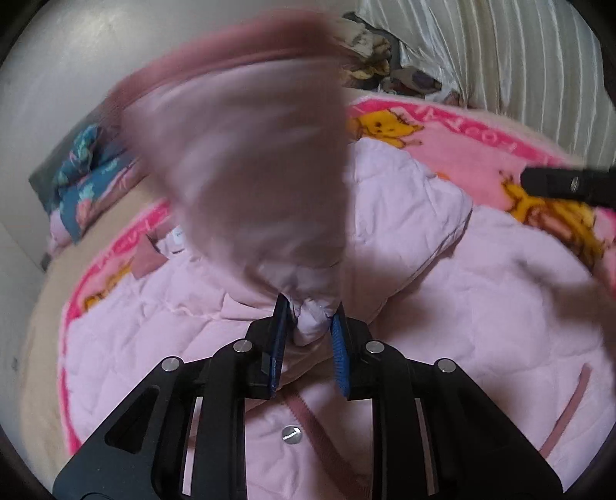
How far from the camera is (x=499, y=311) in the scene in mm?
127

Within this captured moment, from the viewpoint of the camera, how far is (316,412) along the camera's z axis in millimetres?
126

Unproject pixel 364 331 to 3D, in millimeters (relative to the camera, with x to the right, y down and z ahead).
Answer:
(23, 34, 88)

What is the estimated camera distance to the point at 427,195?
201 millimetres

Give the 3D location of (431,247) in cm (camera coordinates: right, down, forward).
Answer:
(9.8, 0.2, 16.9)

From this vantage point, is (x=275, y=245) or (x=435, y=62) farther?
(x=435, y=62)

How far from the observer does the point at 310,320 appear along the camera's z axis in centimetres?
9.9

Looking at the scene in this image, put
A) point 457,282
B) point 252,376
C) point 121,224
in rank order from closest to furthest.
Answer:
point 252,376 < point 457,282 < point 121,224

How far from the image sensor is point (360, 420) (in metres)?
0.11

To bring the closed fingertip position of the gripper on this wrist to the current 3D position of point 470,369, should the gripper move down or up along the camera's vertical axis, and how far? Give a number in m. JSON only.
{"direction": "down", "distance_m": 0.046}

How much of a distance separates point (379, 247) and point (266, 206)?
0.429 feet

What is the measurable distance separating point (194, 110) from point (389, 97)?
72.3 centimetres

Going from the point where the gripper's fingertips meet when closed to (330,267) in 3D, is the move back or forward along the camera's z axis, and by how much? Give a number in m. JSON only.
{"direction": "back", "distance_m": 0.040}

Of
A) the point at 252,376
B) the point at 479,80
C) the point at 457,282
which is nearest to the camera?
the point at 252,376

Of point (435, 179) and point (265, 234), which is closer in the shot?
point (265, 234)

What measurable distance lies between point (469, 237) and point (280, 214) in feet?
0.62

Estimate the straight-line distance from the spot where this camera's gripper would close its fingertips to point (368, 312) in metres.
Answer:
0.04

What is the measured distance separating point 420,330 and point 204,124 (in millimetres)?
166

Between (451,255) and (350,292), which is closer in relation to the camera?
(350,292)

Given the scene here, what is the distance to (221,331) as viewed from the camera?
137 mm

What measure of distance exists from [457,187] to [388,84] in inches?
59.28

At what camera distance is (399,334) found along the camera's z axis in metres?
0.15

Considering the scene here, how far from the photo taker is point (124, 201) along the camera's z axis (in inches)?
29.80

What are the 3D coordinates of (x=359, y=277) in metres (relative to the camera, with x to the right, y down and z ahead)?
(0.037, 0.023, 0.163)

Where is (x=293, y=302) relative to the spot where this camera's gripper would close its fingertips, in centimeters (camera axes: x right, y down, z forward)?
(-0.6, -1.0, -3.3)

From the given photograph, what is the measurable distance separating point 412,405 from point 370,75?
1.83m

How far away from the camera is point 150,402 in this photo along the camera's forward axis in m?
0.04
